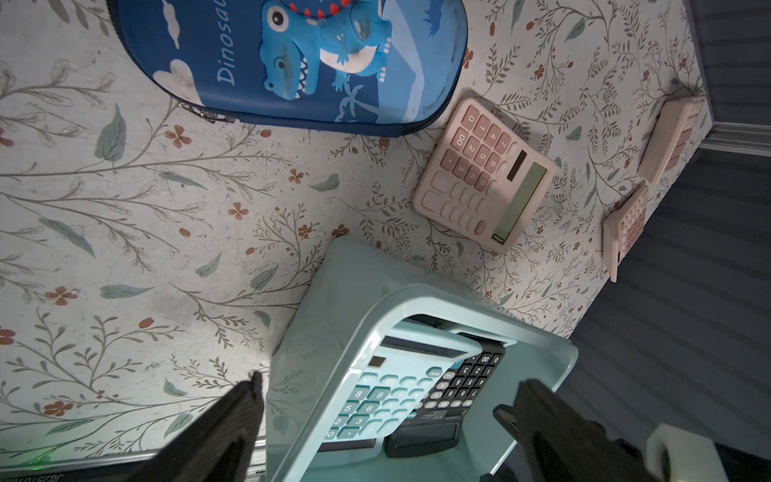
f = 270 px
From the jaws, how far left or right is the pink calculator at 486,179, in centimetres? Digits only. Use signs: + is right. 11.3
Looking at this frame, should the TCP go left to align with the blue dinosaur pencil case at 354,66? Yep.
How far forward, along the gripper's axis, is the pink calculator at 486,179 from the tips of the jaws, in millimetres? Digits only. 236
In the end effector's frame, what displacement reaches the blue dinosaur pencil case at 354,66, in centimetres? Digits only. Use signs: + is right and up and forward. [-2.1, 10.4, 15.6]
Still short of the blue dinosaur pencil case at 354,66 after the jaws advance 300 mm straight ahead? Nope.
